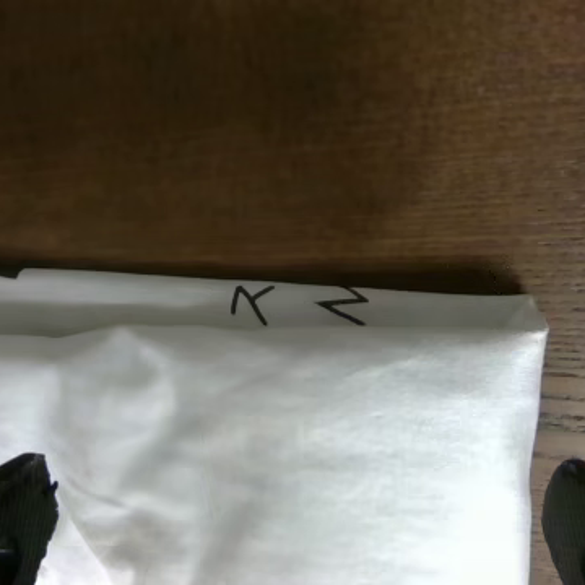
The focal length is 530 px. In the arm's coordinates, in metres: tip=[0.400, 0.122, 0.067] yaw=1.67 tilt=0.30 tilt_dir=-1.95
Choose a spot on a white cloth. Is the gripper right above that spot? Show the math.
White cloth: at (446, 350)
Going straight down, the gripper lands at: (349, 370)
Gap right in the picture ≈ 0.024 m
Gap up in the picture ≈ 0.008 m
Picture right, in the arm's axes = (cos(yaw), sin(yaw)) = (cos(1.67), sin(1.67)) = (-0.099, 0.995)
Picture up, in the arm's axes = (-sin(yaw), cos(yaw)) = (-0.995, -0.099)
Move = gap right * picture right + gap up * picture up = 0.024 * (-0.099, 0.995) + 0.008 * (-0.995, -0.099) = (-0.010, 0.023) m
Goal = tip + move = (0.400, 0.122) + (-0.010, 0.023) = (0.390, 0.145) m
Distance to move = sqrt((-0.010)^2 + 0.023^2) = 0.025 m
Lined up (within 0.02 m)? 0.025 >= 0.02, so no
